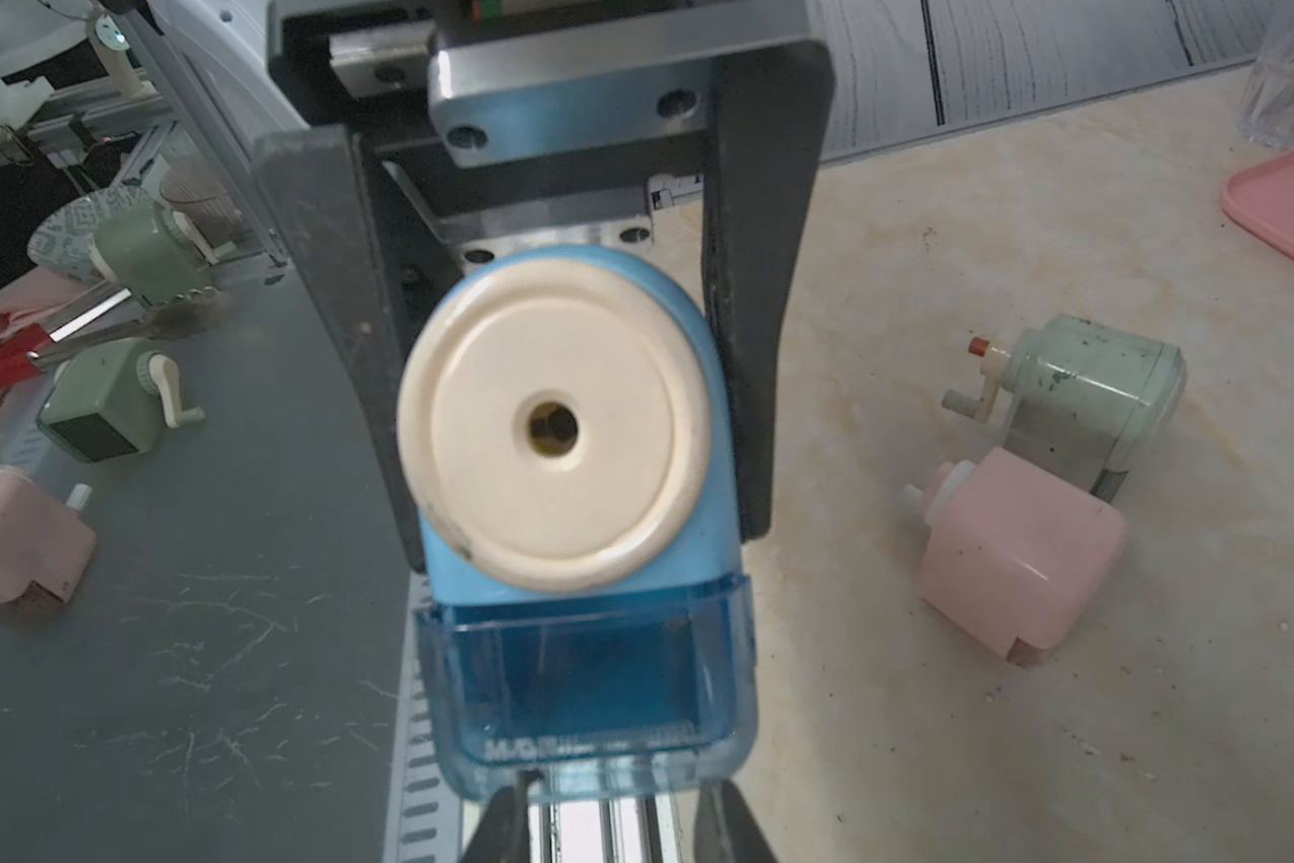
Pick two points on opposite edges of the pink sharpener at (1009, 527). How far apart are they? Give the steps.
Actual size ≈ 8.2 cm
Edge pixels: (951, 620), (1045, 471)
Apparent size = √((1045 - 951)² + (620 - 471)²) = 176 px
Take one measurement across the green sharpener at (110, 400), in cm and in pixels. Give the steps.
Actual size ≈ 8.5 cm
Edge pixels: (82, 353), (141, 452)
Apparent size = √((141 - 82)² + (452 - 353)²) = 115 px
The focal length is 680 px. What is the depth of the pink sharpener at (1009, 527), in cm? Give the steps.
Distance = focal length · actual size / apparent size = 680 · 8.2 / 176 = 31.7 cm
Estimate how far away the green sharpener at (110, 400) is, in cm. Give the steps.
Distance = focal length · actual size / apparent size = 680 · 8.5 / 115 = 50.3 cm
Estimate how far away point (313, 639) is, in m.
0.408
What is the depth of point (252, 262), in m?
0.665
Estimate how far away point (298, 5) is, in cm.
11.8
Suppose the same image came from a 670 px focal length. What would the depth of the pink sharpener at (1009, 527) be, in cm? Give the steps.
Distance = focal length · actual size / apparent size = 670 · 8.2 / 176 = 31.2 cm
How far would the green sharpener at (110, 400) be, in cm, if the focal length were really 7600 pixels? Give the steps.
Distance = focal length · actual size / apparent size = 7600 · 8.5 / 115 = 561.7 cm
